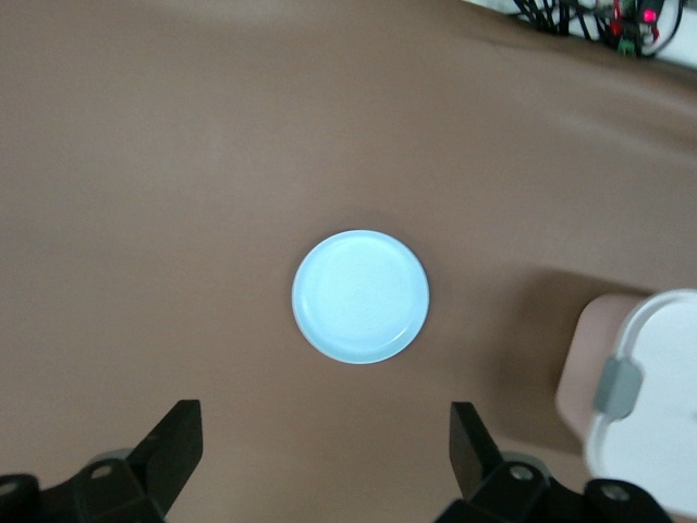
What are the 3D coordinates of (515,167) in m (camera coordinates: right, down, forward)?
(0.226, -0.137, 0.580)

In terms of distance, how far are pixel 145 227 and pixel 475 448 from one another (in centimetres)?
58.6

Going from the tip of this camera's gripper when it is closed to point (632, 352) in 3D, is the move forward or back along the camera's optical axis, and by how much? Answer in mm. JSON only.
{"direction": "forward", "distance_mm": 278}

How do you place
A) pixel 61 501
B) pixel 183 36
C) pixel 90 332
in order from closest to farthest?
1. pixel 61 501
2. pixel 183 36
3. pixel 90 332

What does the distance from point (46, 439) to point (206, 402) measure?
249 millimetres

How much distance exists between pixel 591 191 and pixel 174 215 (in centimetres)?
58.3

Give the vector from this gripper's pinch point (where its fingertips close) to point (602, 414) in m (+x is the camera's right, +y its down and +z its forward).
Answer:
(0.281, 0.098, 0.287)

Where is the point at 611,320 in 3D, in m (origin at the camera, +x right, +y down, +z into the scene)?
(0.306, 0.064, 0.494)

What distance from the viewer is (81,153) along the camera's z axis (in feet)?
1.921

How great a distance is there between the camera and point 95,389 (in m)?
0.616

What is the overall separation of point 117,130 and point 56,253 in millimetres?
197

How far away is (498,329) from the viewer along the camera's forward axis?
23.64 inches

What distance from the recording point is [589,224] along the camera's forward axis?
1.922 feet

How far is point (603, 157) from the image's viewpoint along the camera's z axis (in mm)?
577

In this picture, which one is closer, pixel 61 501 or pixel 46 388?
pixel 61 501

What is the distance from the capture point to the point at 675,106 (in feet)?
1.869

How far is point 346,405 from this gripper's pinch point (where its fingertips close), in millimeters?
471

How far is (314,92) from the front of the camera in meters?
0.574

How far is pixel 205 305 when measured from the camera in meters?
0.603

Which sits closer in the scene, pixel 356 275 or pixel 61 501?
pixel 61 501

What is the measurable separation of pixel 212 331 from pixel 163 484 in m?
0.506

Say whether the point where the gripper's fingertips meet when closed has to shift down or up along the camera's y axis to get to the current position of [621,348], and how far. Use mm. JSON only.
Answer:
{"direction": "down", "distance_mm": 26}

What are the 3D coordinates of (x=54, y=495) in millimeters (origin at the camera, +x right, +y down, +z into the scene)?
(-73, 56, 103)

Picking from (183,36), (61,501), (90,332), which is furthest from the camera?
(90,332)

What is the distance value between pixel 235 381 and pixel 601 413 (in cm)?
46.7

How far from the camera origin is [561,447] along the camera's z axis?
615mm

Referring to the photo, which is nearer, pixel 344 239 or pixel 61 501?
pixel 61 501
